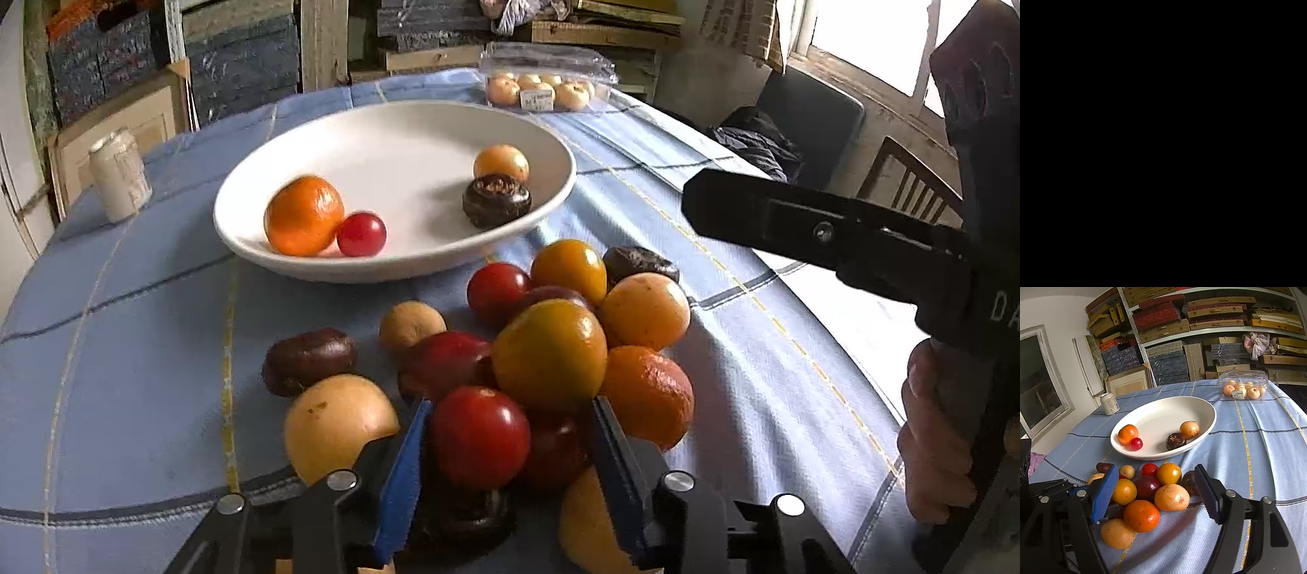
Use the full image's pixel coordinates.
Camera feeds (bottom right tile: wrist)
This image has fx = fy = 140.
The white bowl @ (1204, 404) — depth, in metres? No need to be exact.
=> 0.33 metres
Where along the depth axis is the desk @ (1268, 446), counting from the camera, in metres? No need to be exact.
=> 0.19 metres
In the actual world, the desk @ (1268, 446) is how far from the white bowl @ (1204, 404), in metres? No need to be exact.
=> 0.19 metres
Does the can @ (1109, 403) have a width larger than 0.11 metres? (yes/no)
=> no
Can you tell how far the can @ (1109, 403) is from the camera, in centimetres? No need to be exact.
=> 53 centimetres
